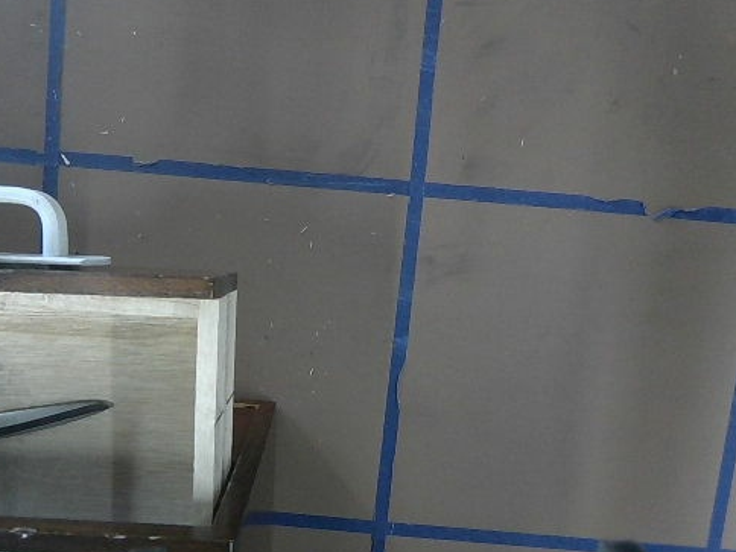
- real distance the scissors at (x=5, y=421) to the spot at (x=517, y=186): 34.1 cm
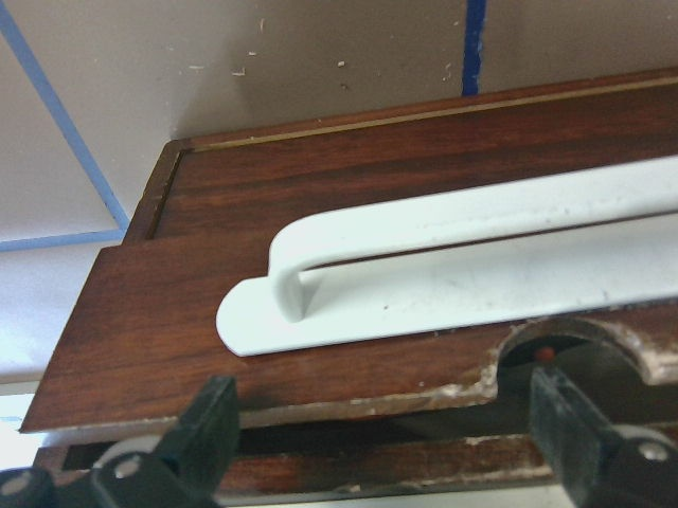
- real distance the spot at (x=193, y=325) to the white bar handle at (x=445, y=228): 9.8 cm
